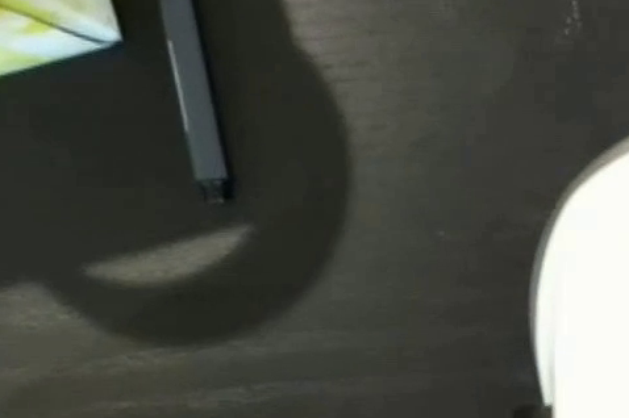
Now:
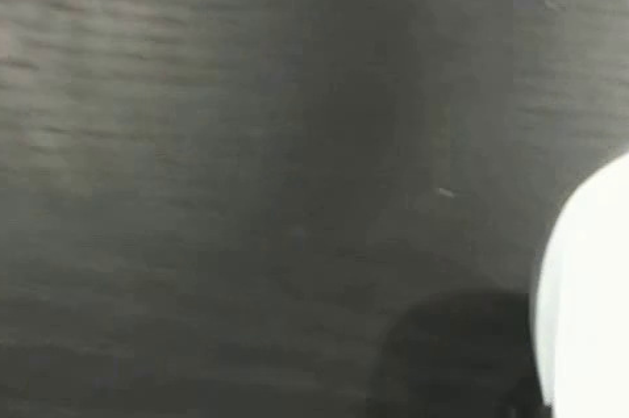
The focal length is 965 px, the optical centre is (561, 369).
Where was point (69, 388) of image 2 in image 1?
out of view
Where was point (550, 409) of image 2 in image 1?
on the gripper
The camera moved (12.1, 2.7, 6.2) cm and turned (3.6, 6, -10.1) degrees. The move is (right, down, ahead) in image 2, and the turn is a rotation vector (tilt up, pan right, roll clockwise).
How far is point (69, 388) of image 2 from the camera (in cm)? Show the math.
Match in image 1: out of view, so can't triangulate
Estimated depth ≈ 23.0 cm
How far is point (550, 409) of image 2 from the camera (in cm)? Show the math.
Match in image 1: it moves with the camera, so can't triangulate
Estimated depth ≈ 15.9 cm
